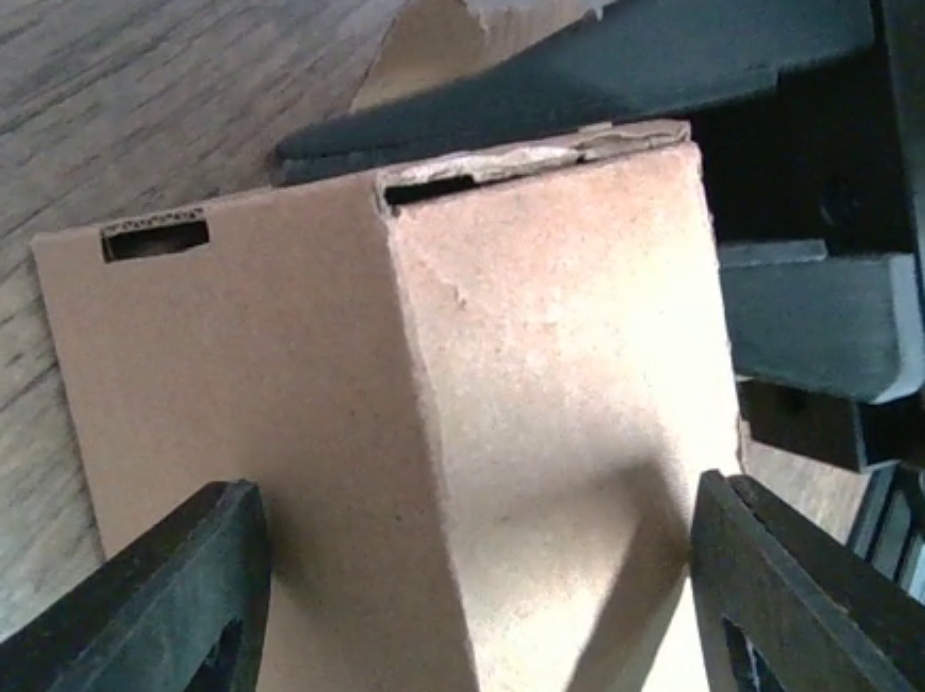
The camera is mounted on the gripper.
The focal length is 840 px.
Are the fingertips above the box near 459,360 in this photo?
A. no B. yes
A.
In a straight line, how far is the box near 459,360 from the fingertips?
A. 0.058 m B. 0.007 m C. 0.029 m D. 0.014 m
C.
